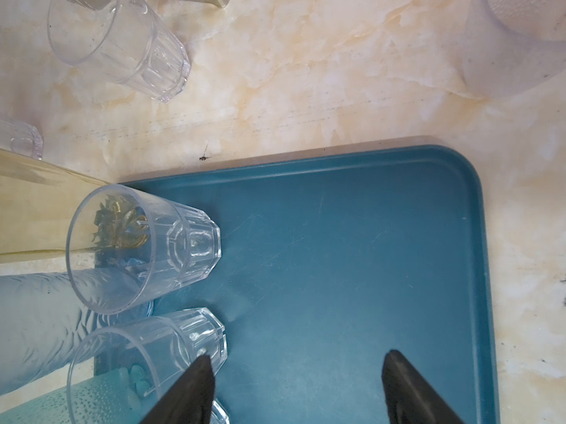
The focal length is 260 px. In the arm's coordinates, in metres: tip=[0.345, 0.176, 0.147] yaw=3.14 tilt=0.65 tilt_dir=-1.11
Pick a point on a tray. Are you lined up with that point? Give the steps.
Tray: at (351, 271)
Where the gripper would land, going straight down: (351, 303)
Offset right in the image ≈ 0.000 m
Offset up in the image ≈ 0.025 m
Image right, in the arm's axes = (cos(yaw), sin(yaw)) = (cos(3.14), sin(3.14)) = (-1.000, 0.002)
Image up, in the arm's axes = (-sin(yaw), cos(yaw)) = (-0.002, -1.000)
Move = offset right × image right + offset up × image up = 0.000 × (-1.000, 0.002) + 0.025 × (-0.002, -1.000) = (0.000, -0.025) m
New position = tip + move = (0.345, 0.176) + (0.000, -0.025) = (0.345, 0.151) m
Length of the move = √(0.000² + (-0.025)²) = 0.025 m
Lined up (within 0.02 m)? 0.025 ≥ 0.02, so no
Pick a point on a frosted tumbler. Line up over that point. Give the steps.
Frosted tumbler: at (164, 229)
Where the gripper would land, going straight down: (351, 303)
Offset right in the image ≈ -0.122 m
Offset up in the image ≈ 0.054 m
Image right, in the arm's axes = (cos(yaw), sin(yaw)) = (cos(3.14), sin(3.14)) = (-1.000, 0.002)
Image up, in the arm's axes = (-sin(yaw), cos(yaw)) = (-0.002, -1.000)
Move = offset right × image right + offset up × image up = -0.122 × (-1.000, 0.002) + 0.054 × (-0.002, -1.000) = (0.122, -0.054) m
New position = tip + move = (0.345, 0.176) + (0.122, -0.054) = (0.467, 0.122) m
Length of the move = √(0.122² + (-0.054)²) = 0.133 m
Lined up before the move (within 0.02 m)? 0.133 ≥ 0.02, so no
